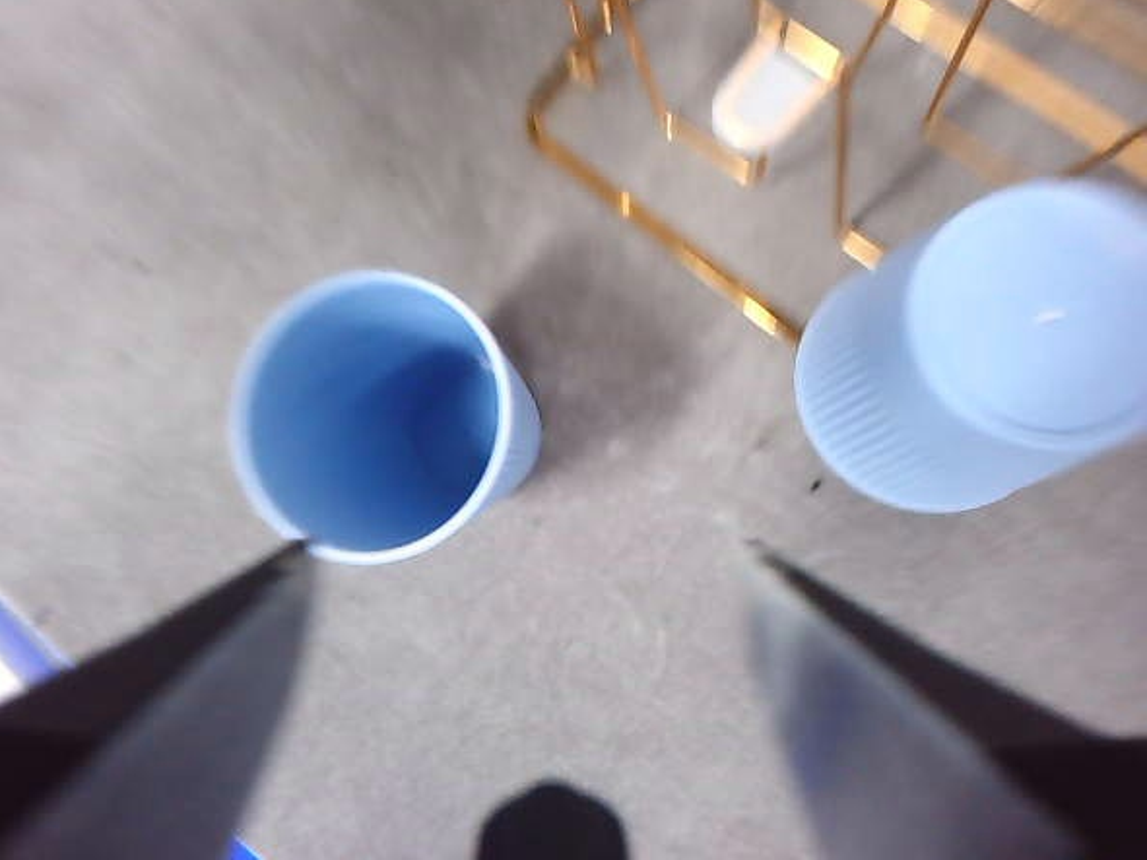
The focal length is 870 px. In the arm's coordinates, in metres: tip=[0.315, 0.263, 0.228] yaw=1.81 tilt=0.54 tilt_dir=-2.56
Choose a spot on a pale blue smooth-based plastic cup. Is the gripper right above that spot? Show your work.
Pale blue smooth-based plastic cup: pixel (385, 418)
Going straight down, the gripper lands at: (651, 546)
Gap right in the image ≈ -0.099 m
Gap up in the image ≈ 0.048 m
Image right, in the arm's axes = (cos(yaw), sin(yaw)) = (cos(1.81), sin(1.81)) = (-0.237, 0.972)
Image up, in the arm's axes = (-sin(yaw), cos(yaw)) = (-0.972, -0.237)
Move = gap right × image right + gap up × image up = -0.099 × (-0.237, 0.972) + 0.048 × (-0.972, -0.237) = (-0.023, -0.108) m
Target = tip + move = (0.315, 0.263) + (-0.023, -0.108) = (0.292, 0.155) m
Length of the move = √((-0.023)² + (-0.108)²) = 0.110 m
Lined up (within 0.02 m)? 0.110 ≥ 0.02, so no
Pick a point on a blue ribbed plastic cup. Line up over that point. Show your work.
Blue ribbed plastic cup: pixel (967, 369)
Going straight down, the gripper lands at: (651, 546)
Gap right in the image ≈ 0.075 m
Gap up in the image ≈ 0.042 m
Image right, in the arm's axes = (cos(yaw), sin(yaw)) = (cos(1.81), sin(1.81)) = (-0.237, 0.972)
Image up, in the arm's axes = (-sin(yaw), cos(yaw)) = (-0.972, -0.237)
Move = gap right × image right + gap up × image up = 0.075 × (-0.237, 0.972) + 0.042 × (-0.972, -0.237) = (-0.059, 0.063) m
Target = tip + move = (0.315, 0.263) + (-0.059, 0.063) = (0.256, 0.326) m
Length of the move = √((-0.059)² + 0.063²) = 0.086 m
Lined up already (within 0.02 m)? 0.086 ≥ 0.02, so no
